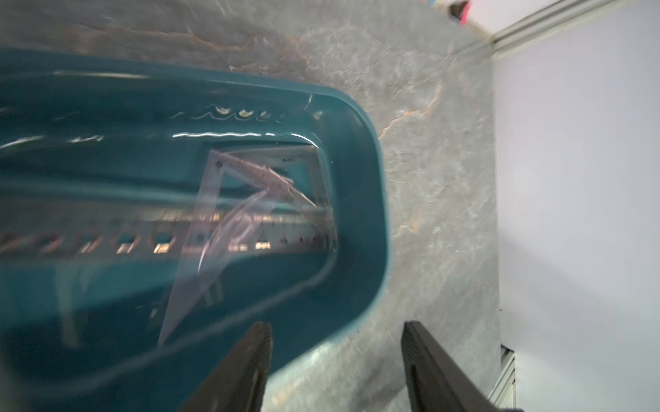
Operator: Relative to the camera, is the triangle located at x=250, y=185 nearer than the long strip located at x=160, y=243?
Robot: no
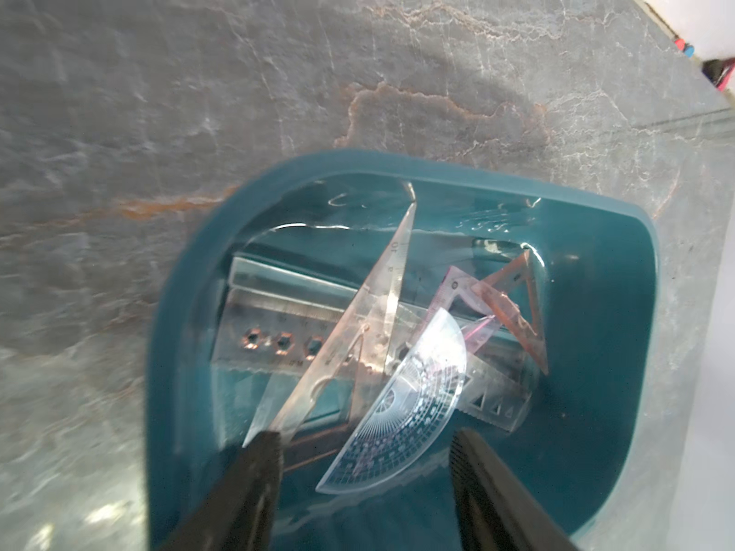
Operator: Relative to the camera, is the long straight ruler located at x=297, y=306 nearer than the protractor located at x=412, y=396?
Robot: yes
